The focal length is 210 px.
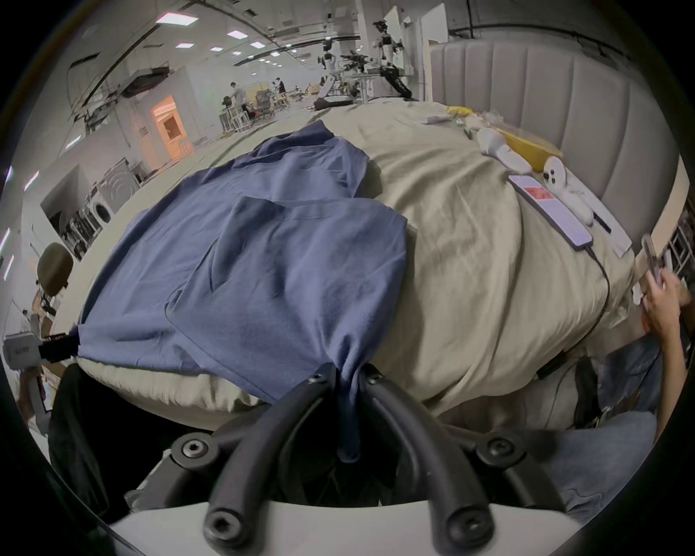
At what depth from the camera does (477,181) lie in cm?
23.3

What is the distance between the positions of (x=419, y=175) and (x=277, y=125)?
2.474ft

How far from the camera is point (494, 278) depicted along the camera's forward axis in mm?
142

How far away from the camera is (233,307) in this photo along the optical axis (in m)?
0.137

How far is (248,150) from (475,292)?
0.616 metres

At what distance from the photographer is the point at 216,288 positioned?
151 millimetres

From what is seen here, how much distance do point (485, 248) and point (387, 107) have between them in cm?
83.1

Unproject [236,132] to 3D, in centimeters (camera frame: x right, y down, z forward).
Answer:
(-294.1, -385.9, 400.9)

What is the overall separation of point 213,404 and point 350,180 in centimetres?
26.3

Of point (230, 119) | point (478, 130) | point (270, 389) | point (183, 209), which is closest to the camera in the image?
point (270, 389)

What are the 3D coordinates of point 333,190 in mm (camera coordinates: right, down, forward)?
(-17, -103, 226)

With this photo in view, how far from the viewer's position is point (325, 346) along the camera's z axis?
10.8 centimetres

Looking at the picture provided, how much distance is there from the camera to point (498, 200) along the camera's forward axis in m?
0.205

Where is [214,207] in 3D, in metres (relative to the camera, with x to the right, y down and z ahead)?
(-0.208, -0.110, 0.265)

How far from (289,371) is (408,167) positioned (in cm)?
29.3

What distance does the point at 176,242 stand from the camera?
0.229 metres

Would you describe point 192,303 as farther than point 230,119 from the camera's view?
No

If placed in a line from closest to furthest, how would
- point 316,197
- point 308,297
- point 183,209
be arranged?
point 308,297 < point 316,197 < point 183,209

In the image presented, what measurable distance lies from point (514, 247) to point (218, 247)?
28.4 cm

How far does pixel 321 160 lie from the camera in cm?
29.7

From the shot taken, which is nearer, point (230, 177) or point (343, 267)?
point (343, 267)

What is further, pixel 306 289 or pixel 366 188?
pixel 366 188

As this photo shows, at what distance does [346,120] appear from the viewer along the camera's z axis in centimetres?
51.2
